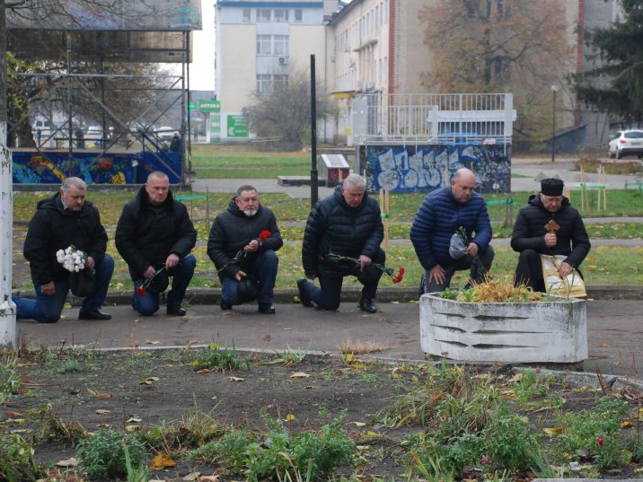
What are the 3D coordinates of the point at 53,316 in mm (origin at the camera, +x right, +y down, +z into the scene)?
(-2731, 769, 10638)

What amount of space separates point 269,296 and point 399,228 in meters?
10.5

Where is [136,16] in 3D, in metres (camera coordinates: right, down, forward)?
(-5.37, -6.53, 30.35)

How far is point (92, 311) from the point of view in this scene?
10916 millimetres

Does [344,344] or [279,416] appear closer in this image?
[279,416]

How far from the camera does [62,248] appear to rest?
1066 centimetres

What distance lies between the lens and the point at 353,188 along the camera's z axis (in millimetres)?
11192

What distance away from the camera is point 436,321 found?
7866mm

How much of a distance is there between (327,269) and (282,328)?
49.7 inches

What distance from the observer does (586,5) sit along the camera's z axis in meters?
76.2

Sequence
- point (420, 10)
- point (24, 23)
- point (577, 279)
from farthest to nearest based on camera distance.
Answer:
point (420, 10), point (24, 23), point (577, 279)

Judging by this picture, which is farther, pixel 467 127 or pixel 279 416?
pixel 467 127

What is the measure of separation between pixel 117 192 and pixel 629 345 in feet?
85.2

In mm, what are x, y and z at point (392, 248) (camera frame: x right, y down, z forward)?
(1182, 119, 17223)

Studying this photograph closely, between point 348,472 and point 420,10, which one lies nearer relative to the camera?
point 348,472

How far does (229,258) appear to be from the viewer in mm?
11409

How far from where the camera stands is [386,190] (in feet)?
56.1

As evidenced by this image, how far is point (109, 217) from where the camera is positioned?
25117mm

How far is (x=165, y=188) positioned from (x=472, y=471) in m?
6.89

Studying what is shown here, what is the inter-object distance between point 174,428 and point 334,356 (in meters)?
2.74

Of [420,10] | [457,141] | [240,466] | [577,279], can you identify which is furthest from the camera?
[420,10]

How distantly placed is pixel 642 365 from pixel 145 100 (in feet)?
163

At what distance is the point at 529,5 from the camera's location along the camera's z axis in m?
70.3
